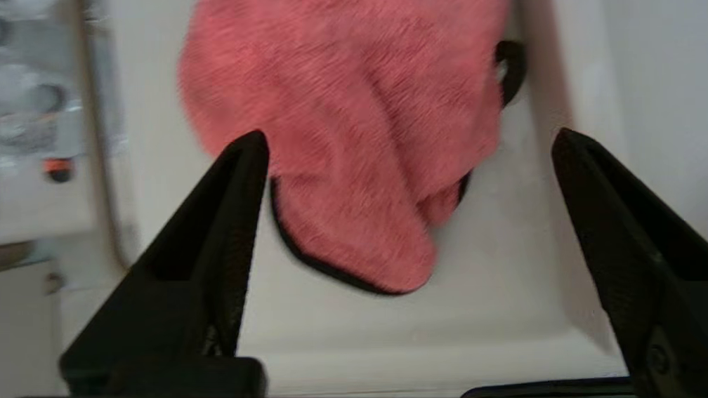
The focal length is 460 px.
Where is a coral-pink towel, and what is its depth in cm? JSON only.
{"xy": [345, 29], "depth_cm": 15.2}
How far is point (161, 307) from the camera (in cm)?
7.2
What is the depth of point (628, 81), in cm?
22.7
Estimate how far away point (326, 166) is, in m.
0.175
